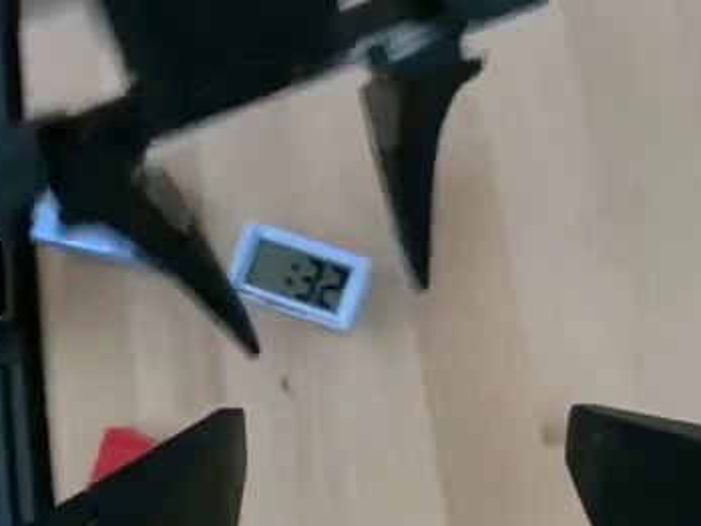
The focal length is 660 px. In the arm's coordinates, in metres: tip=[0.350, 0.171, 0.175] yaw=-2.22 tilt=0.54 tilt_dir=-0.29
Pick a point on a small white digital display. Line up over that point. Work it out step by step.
Small white digital display: pixel (302, 280)
Where the gripper would land: (464, 429)
Offset right in the image ≈ -0.071 m
Offset up in the image ≈ 0.068 m
Image right, in the arm's axes = (cos(yaw), sin(yaw)) = (cos(-2.22), sin(-2.22)) = (-0.605, -0.797)
Image up, in the arm's axes = (-sin(yaw), cos(yaw)) = (0.797, -0.605)
Move = offset right * image right + offset up * image up = -0.071 * (-0.605, -0.797) + 0.068 * (0.797, -0.605) = (0.097, 0.015) m
Target = tip + move = (0.350, 0.171) + (0.097, 0.015) = (0.447, 0.186) m
Distance to move = sqrt(0.097^2 + 0.015^2) = 0.098 m
Lined up before the move (within 0.02 m)? 0.098 >= 0.02, so no
